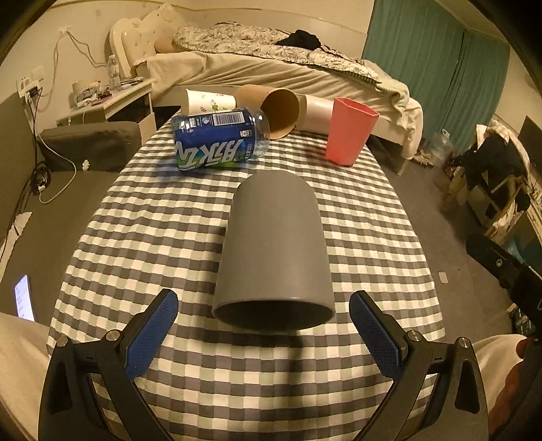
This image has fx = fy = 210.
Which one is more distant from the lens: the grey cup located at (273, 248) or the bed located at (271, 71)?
The bed.
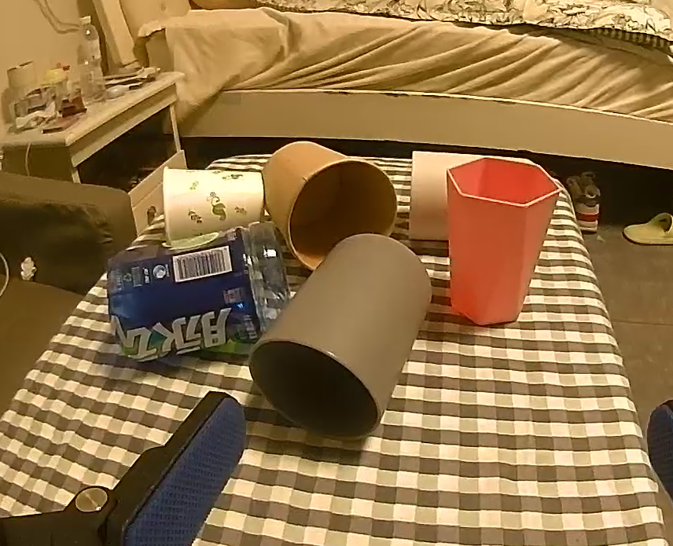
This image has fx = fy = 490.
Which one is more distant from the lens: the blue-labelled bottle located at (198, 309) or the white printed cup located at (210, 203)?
The white printed cup.
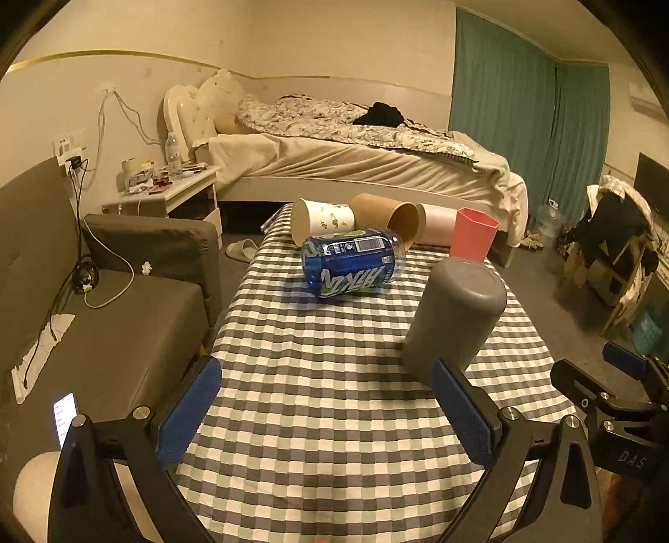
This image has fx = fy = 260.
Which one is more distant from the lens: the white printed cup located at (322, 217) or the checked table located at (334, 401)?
The white printed cup.
